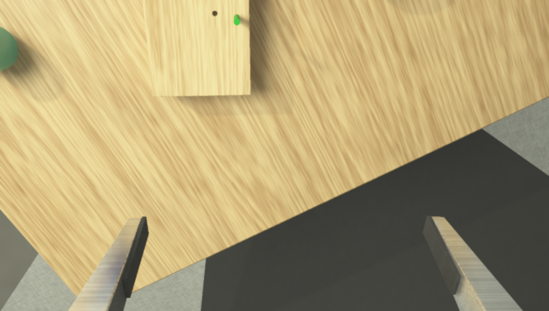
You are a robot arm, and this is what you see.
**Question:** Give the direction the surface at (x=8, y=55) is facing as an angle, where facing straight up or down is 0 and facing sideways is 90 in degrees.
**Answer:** approximately 90 degrees

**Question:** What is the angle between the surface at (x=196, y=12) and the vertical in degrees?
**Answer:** approximately 90 degrees

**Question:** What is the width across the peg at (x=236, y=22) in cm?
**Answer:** approximately 0.5 cm

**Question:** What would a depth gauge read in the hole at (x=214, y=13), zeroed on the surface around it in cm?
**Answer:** approximately 0.7 cm

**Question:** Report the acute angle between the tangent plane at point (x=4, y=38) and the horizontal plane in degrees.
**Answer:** approximately 90 degrees

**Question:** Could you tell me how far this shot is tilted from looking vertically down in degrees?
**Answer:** approximately 24 degrees

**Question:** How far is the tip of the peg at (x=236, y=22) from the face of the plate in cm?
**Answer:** approximately 2.6 cm

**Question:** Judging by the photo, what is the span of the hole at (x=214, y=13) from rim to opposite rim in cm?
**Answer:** approximately 0.4 cm

